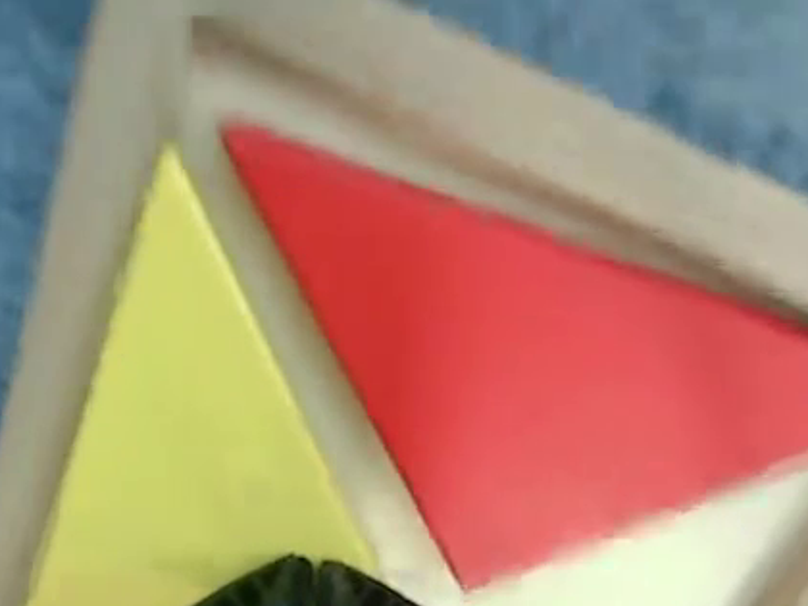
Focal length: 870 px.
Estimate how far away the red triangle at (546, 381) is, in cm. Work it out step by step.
Real size ≈ 4.7 cm
Edges: (472, 587), (593, 255)
Size in pixels = sqrt((593 - 472)^2 + (587 - 255)^2) = 353 px
Distance from the camera = focal length * real size / size in pixels = 870 * 4.7 / 353 = 11.6 cm
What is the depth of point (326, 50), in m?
0.092
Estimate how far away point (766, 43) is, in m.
0.099
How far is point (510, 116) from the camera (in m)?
0.095
